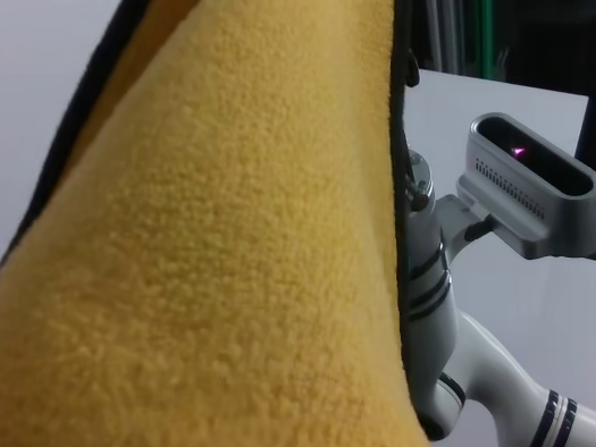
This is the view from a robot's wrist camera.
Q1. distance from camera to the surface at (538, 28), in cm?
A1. 221.1 centimetres.

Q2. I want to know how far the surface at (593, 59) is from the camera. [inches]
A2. 91.1 inches.

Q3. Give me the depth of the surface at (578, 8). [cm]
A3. 215.0 centimetres.

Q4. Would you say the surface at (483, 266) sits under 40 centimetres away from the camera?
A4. No.

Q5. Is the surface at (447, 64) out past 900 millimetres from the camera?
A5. Yes.

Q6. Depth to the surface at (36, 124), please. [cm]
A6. 56.2 centimetres.

